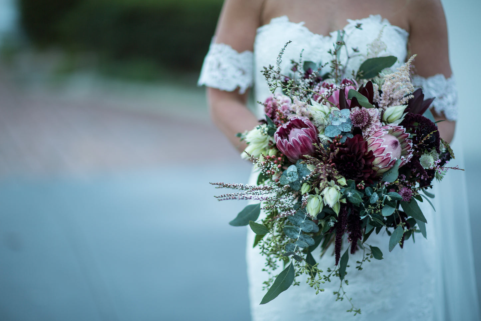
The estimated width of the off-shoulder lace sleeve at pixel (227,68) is 106 millimeters.
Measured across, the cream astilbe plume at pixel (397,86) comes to 50 millimeters.
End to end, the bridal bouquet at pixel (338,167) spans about 426 millimeters.
